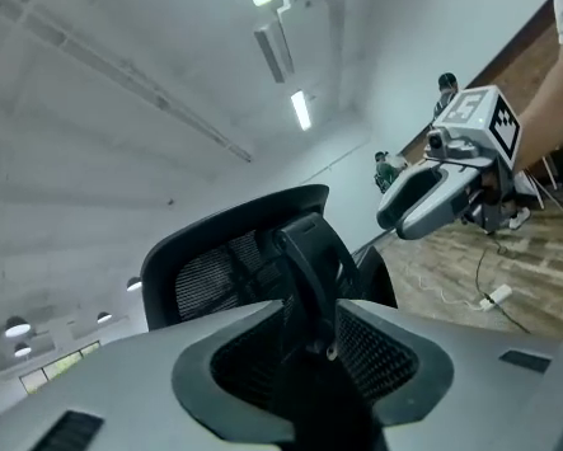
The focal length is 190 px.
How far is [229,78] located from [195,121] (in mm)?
1139

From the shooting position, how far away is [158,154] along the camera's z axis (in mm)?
4156

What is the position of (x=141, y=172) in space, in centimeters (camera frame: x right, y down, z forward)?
(-357.3, -126.8, 431.4)

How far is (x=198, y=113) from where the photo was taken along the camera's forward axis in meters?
3.609

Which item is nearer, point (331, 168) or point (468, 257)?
point (468, 257)

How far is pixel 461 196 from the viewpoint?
138 millimetres

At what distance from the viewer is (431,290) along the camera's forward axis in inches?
78.77

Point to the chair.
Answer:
[238,257]

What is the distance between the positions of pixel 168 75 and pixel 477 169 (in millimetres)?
3985

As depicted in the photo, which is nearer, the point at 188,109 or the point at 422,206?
the point at 422,206

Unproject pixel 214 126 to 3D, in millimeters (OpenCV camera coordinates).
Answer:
(-1670, -2330, 4204)

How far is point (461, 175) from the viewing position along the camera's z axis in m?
0.137

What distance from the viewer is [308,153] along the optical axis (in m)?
5.839

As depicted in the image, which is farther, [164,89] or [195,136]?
[195,136]

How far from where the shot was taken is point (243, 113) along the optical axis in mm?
4266

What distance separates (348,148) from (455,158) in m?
6.176

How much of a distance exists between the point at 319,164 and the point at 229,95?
3326 millimetres

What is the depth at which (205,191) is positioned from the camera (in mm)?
6516
